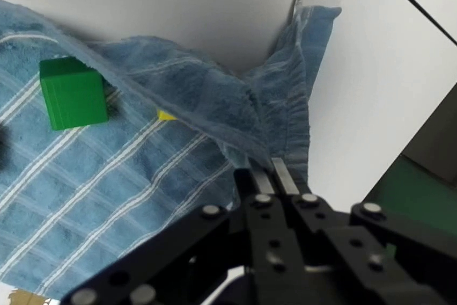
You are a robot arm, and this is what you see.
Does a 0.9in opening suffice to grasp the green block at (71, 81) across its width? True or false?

False.

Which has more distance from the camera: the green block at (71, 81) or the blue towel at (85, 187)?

blue towel

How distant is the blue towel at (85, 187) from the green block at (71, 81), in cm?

14.4

